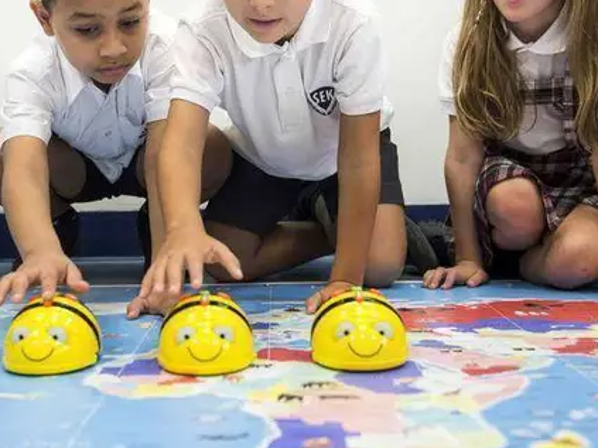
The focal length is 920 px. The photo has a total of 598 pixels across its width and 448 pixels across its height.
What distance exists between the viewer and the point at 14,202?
1.31m

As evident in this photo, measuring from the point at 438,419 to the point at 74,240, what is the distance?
4.09ft

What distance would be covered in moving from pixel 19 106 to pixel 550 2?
903 mm

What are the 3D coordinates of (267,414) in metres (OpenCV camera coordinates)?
(-0.03, 0.17, 0.85)

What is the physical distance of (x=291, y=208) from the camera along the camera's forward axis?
70.8 inches

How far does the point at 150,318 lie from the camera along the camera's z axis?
1.31m

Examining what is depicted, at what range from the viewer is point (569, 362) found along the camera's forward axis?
1.05 m

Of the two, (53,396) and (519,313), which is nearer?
(53,396)

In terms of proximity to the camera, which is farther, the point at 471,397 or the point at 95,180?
the point at 95,180

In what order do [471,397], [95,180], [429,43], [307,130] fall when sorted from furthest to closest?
[429,43] > [95,180] > [307,130] > [471,397]

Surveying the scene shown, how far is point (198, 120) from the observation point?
1.30 metres

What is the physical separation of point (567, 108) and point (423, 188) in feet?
2.13

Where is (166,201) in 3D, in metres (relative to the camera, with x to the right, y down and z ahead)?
(-0.18, -0.03, 1.23)

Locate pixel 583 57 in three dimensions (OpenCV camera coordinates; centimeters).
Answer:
(47, -28, 154)

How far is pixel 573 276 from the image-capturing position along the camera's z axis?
156cm

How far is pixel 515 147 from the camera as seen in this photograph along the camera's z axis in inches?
66.6

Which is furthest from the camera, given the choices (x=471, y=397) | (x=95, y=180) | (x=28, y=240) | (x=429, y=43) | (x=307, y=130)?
(x=429, y=43)

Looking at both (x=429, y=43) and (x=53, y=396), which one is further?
(x=429, y=43)

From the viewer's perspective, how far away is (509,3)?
1.54 m

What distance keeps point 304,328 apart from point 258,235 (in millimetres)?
522

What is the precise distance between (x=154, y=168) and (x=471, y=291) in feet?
1.86

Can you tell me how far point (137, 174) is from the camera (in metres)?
1.74

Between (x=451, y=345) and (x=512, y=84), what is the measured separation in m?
0.64
